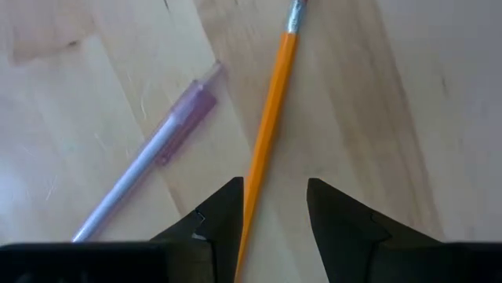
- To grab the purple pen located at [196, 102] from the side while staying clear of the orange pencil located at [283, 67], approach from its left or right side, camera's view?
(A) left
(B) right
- (A) left
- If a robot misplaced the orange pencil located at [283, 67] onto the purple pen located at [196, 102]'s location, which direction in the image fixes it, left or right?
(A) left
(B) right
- (B) right
